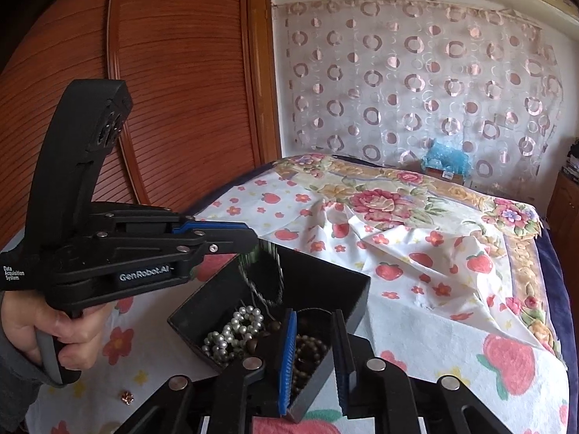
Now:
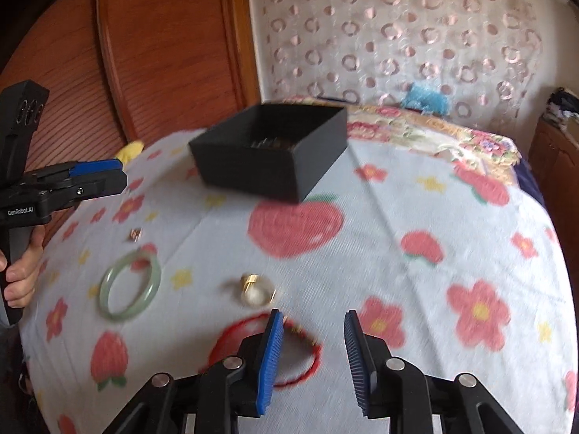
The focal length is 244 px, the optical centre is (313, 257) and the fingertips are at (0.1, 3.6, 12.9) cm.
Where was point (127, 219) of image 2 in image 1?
[117, 364]
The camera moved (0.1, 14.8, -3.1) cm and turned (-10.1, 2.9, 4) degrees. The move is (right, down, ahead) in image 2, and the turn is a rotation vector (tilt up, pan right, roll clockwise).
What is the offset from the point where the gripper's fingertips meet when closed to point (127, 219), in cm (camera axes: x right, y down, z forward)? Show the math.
Match in image 1: (117, 364)
Lens distortion: too large to triangulate
Depth ~ 22.7 cm
Right of the camera ~ -22.4 cm
Down from the camera ~ -4.5 cm
Offset = (right, down, depth) - fingertips = (-22.4, -4.5, 22.7) - (0.1, 3.6, 12.9) = (-22.5, -8.1, 9.8) cm
Between the fingers? no
